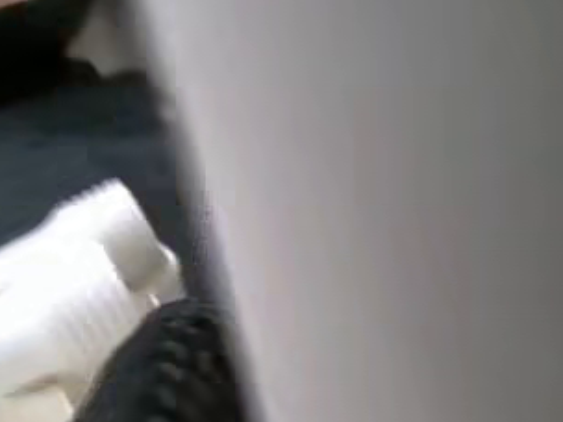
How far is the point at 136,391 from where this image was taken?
7.7 centimetres

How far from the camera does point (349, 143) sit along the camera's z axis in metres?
0.05

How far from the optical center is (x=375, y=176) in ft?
0.16

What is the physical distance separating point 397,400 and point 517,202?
0.02m

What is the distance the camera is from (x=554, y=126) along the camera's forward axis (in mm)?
45

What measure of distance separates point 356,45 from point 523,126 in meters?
0.01

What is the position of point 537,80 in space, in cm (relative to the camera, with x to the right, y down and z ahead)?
(1.5, -0.8, 4.4)

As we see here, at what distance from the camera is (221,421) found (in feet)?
0.27

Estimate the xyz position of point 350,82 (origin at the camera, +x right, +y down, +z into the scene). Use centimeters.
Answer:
(0.4, -0.8, 4.6)

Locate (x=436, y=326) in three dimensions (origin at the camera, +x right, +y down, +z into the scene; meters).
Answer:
(0.011, 0.008, 0.051)

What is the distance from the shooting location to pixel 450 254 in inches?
1.93

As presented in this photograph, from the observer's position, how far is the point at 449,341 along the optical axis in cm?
5.2

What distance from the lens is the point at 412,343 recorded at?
0.05 m

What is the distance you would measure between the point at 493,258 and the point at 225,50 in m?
0.02

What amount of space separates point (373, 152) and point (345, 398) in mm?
21

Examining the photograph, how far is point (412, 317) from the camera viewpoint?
0.05m
